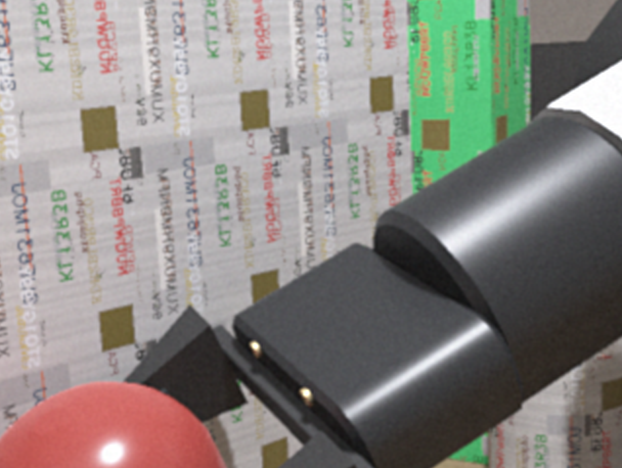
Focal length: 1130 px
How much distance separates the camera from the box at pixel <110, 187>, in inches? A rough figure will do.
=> 14
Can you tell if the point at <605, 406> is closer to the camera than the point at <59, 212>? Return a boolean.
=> False
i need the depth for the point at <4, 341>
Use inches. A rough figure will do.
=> 13
